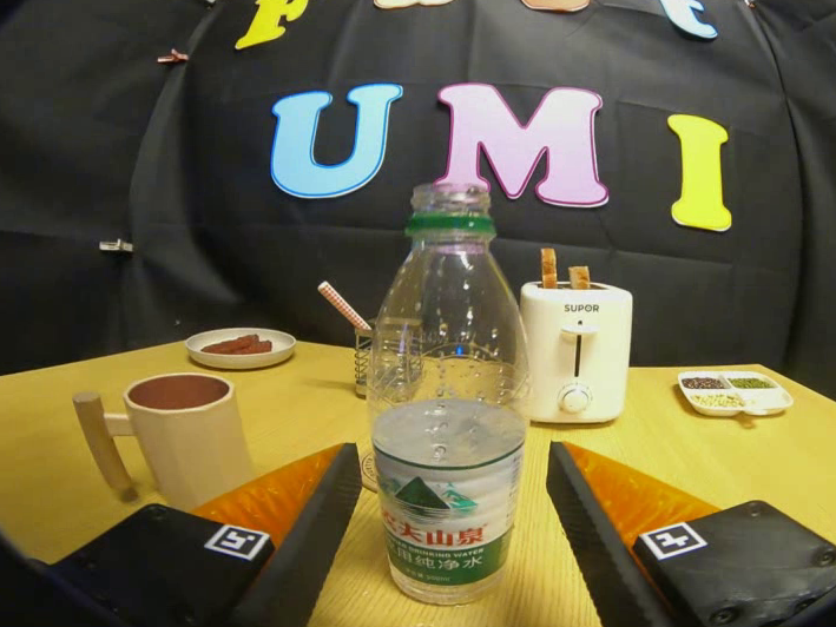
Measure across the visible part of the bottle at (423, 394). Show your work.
Physical span: about 5.7 cm
Edge pixels: (367, 394), (525, 394)
Span in the image = 525 - 367 = 158 px
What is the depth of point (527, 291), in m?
0.394
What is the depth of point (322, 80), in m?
0.756
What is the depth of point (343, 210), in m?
0.760
